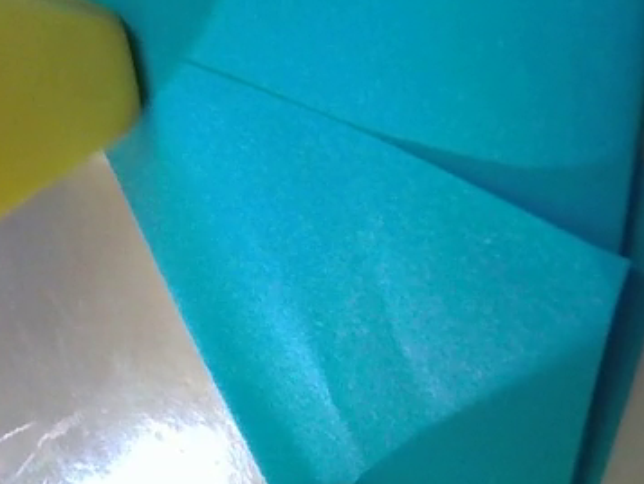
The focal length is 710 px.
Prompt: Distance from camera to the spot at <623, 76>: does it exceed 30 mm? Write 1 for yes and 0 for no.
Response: 1

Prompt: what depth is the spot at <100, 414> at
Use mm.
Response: 144 mm

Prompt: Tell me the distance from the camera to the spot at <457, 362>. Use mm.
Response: 70 mm

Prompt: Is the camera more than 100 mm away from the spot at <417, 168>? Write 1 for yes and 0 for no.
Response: 0

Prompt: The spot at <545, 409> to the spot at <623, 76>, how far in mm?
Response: 30 mm

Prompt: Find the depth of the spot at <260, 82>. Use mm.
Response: 79 mm

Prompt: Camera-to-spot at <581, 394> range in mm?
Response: 61 mm

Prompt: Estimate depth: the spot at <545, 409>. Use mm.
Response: 64 mm

